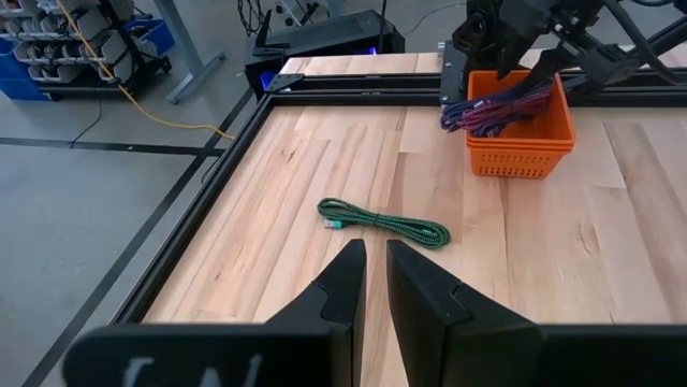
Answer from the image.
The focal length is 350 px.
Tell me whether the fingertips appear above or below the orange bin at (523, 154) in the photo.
Below.
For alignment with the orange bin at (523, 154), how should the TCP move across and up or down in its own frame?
Right by 196 millimeters, down by 36 millimeters.
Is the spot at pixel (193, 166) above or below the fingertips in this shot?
Above.
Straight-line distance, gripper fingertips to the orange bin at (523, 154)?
363 millimeters.
